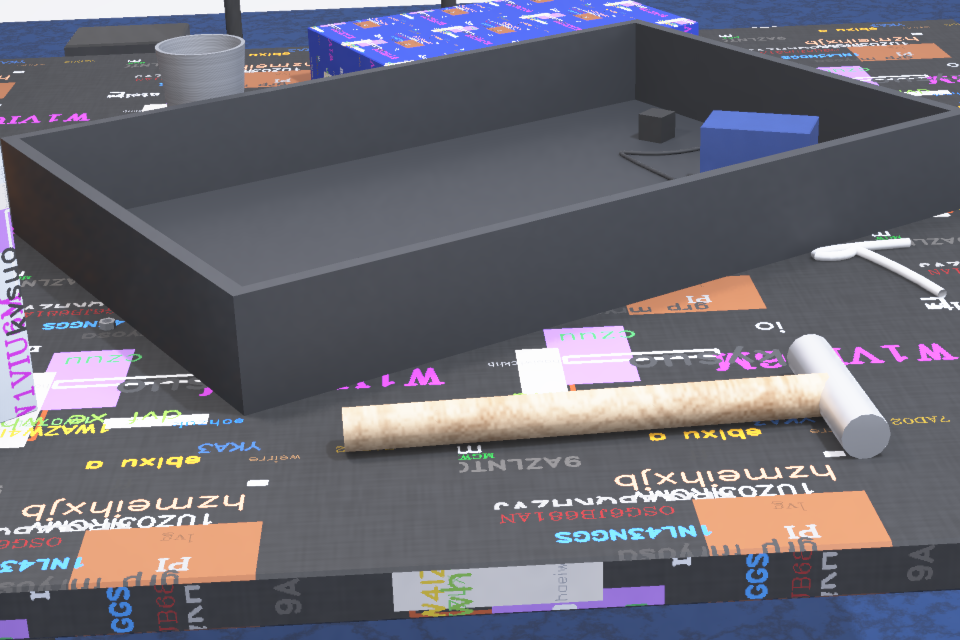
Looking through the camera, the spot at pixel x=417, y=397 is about 101.8 cm away.
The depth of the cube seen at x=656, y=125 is 146.1 cm.
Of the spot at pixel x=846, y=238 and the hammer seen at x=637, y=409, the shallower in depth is the hammer seen at x=637, y=409.
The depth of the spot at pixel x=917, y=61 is 170.3 cm.
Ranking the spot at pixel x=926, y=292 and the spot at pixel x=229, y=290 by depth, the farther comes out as the spot at pixel x=926, y=292.
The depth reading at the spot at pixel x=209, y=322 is 101.3 cm.
